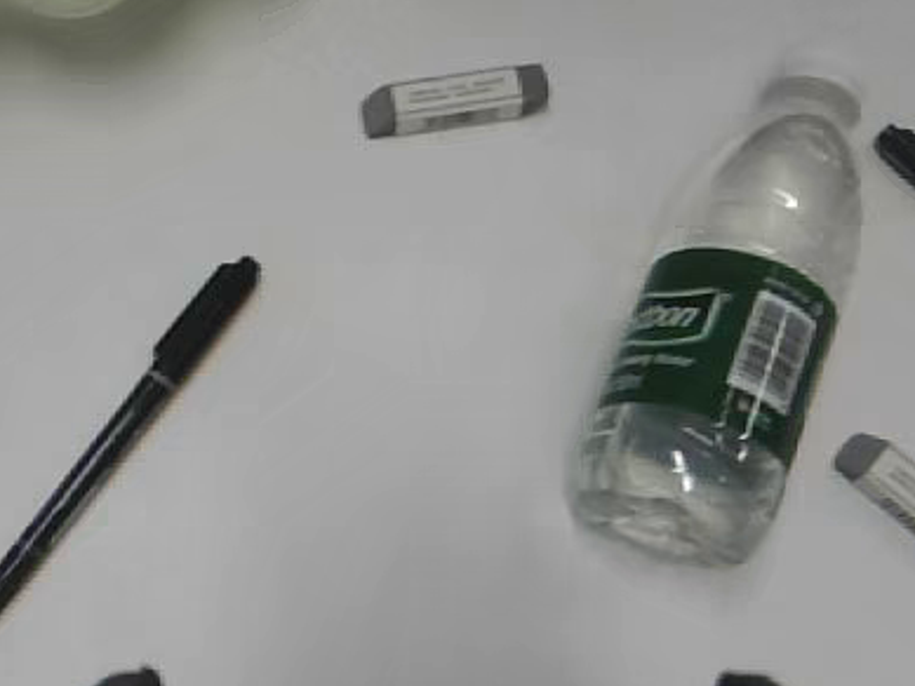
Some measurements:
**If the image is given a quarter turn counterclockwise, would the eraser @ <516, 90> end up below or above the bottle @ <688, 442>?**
below

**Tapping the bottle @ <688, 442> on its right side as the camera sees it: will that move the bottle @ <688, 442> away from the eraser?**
no

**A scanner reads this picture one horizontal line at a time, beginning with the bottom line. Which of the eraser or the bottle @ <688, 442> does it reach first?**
the bottle

